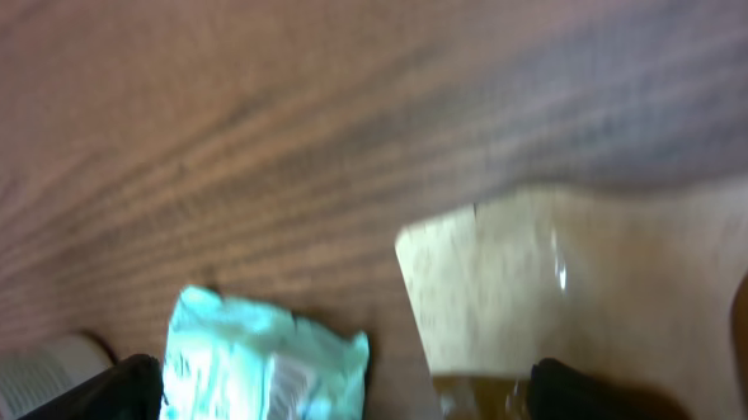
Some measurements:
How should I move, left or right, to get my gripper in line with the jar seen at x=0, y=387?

left

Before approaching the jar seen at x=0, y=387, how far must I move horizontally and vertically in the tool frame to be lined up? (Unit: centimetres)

left by 14.0 / down by 5.6

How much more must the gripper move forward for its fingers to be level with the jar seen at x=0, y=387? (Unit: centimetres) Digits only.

4.9

